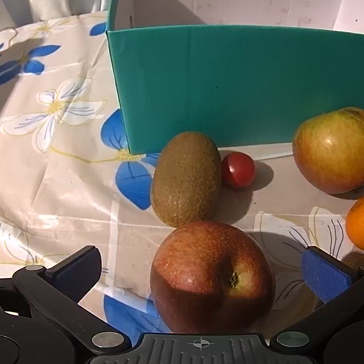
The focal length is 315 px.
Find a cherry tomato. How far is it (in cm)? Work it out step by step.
Pixel: (238, 169)
Endpoints: (239, 151), (239, 190)
Size in the image = 190 - 151 = 39 px
Actual size ~ 2.7 cm
Depth = focal length * actual size / size in the image = 315 * 2.7 / 39 = 21.8 cm
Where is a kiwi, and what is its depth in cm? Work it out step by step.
Pixel: (185, 178)
Endpoints: (154, 173), (220, 187)
Size in the image = sqrt((220 - 154)**2 + (187 - 173)**2) = 67 px
Actual size ~ 4.4 cm
Depth = focal length * actual size / size in the image = 315 * 4.4 / 67 = 20.7 cm
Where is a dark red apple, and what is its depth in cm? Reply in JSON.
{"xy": [211, 277], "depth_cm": 13.6}
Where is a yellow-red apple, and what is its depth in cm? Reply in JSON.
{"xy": [338, 149], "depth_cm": 18.8}
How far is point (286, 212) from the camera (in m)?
0.220
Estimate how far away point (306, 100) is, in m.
0.225
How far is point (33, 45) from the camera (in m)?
0.386
